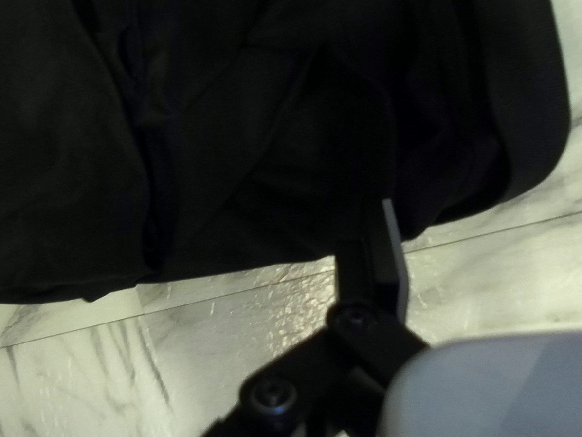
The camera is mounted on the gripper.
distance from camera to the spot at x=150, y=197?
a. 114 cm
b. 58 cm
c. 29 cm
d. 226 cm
c. 29 cm

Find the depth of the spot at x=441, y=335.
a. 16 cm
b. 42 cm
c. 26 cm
c. 26 cm

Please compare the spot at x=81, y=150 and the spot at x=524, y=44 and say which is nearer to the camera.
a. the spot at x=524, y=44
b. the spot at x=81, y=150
a. the spot at x=524, y=44

